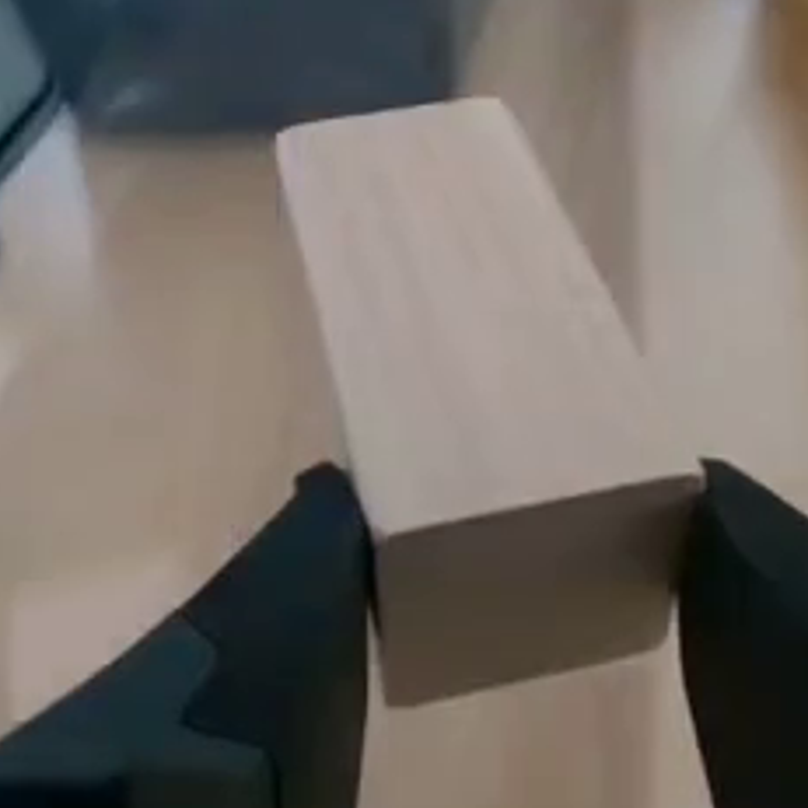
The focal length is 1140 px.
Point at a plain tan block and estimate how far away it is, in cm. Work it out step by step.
Position in the image: (522, 470)
Edges: (345, 417), (639, 357)
Apparent span = √((639 − 345)² + (417 − 357)²) = 300 px
Real span ≈ 2.8 cm
Depth = focal length × real span ÷ apparent span = 1140 × 2.8 ÷ 300 = 10.6 cm
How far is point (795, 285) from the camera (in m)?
0.237
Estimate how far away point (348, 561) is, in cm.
8.6
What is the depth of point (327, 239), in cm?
12.2
